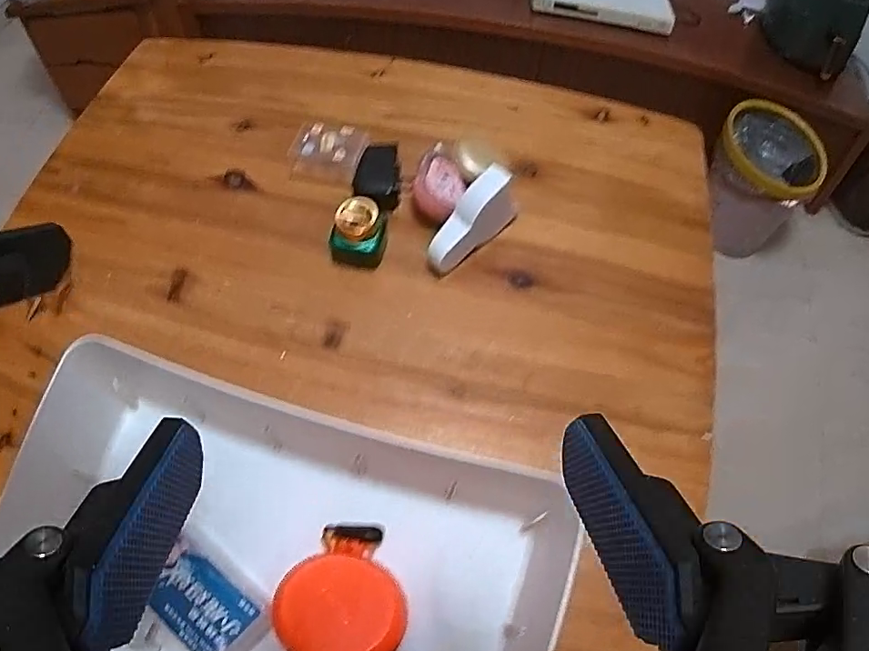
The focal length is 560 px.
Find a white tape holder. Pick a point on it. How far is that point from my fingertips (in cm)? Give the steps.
Where the fingertips would meet: at (389, 429), depth: about 12.9 cm
White tape holder: at (472, 219), depth: about 39.4 cm
Forward = object depth - fingertip depth = 39.4 - 12.9 = 26.5 cm
Right of the fingertips: about 6.1 cm
Down from the fingertips: about -7.6 cm
Distance = sqrt(forward^2 + right^2 + down^2) = sqrt(26.5^2 + 6.1^2 + (-7.6)^2) = 28.2 cm
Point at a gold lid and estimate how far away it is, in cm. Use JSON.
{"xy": [358, 233], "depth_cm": 39.7}
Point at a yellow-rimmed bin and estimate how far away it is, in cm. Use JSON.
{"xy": [773, 160], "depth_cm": 98.0}
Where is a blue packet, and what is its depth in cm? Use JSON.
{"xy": [208, 610], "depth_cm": 26.9}
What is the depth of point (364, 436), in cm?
27.6
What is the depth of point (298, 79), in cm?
54.5
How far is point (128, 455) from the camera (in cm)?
35.0
